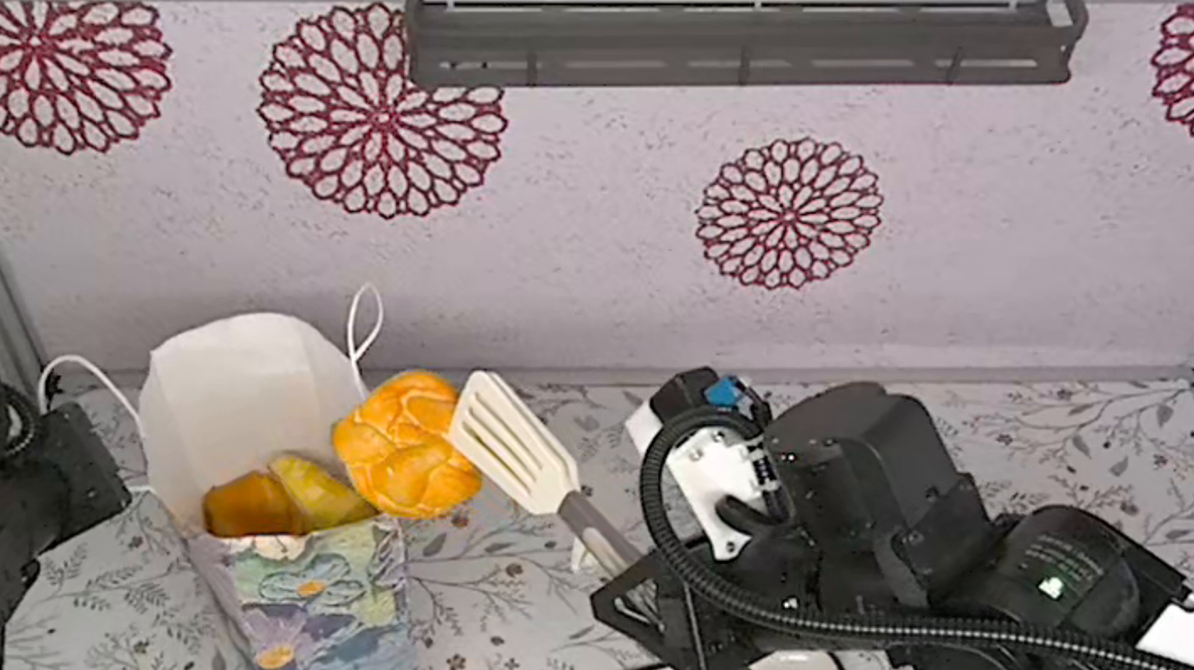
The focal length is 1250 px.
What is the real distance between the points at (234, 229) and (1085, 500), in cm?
81.8
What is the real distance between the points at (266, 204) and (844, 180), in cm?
51.9
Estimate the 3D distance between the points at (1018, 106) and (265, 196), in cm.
65.9
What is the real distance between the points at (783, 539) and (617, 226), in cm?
61.4
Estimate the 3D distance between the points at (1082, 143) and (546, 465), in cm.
67.1
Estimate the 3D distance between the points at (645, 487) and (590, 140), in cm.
62.3
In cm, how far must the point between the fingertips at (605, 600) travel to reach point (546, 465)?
8.2
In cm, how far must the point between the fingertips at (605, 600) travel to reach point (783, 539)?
12.9
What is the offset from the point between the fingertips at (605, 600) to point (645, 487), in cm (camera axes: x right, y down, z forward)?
1.4, -6.1, -15.0
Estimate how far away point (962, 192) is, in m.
1.137
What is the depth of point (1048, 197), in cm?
113.3
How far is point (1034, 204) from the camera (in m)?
1.138
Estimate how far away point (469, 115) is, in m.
1.065
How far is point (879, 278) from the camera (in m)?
1.209
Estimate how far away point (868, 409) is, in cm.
50.9
